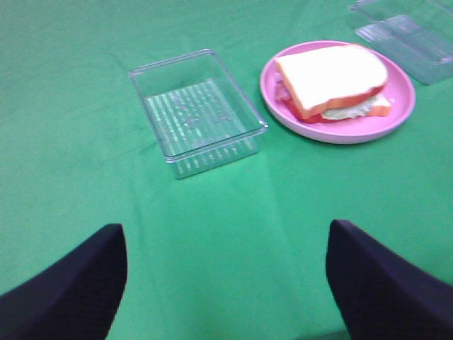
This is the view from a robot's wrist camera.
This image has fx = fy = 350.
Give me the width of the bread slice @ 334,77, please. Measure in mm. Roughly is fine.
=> 136 mm
